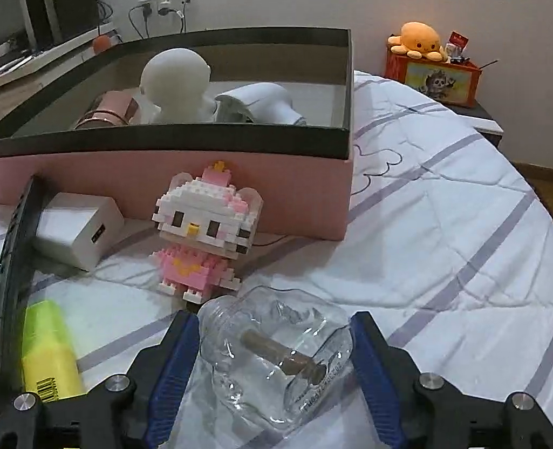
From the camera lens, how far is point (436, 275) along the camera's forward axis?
0.445 ft

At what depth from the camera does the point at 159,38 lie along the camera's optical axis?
31.6cm

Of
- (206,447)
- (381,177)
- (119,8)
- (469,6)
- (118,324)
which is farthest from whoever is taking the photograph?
(119,8)

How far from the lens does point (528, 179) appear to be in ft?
4.36

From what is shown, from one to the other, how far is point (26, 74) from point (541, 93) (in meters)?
1.98

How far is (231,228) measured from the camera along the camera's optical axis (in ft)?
0.42

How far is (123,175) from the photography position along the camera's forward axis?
0.15 metres

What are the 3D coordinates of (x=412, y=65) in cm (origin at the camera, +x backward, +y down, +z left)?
(-94.0, -52.4, -44.8)

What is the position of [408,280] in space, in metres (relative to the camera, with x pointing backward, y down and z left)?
(-0.136, 0.024, -0.058)

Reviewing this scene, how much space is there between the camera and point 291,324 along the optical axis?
11.5 cm

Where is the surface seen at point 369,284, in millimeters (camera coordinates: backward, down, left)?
(-135, 25, -39)

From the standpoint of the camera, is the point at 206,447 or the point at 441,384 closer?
the point at 441,384

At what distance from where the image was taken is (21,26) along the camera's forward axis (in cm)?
89.5

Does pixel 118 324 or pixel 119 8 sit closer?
pixel 118 324

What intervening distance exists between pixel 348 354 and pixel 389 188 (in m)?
0.11

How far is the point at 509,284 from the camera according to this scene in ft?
0.42

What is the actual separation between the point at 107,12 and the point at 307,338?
1494mm

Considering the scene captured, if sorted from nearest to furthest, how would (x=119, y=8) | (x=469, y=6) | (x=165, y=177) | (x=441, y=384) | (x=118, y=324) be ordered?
1. (x=441, y=384)
2. (x=118, y=324)
3. (x=165, y=177)
4. (x=469, y=6)
5. (x=119, y=8)

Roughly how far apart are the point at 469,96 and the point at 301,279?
117.5 centimetres

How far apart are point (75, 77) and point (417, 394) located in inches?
14.69

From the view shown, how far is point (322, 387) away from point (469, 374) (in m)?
0.06

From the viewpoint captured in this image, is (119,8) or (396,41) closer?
(396,41)

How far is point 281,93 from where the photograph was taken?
0.565ft
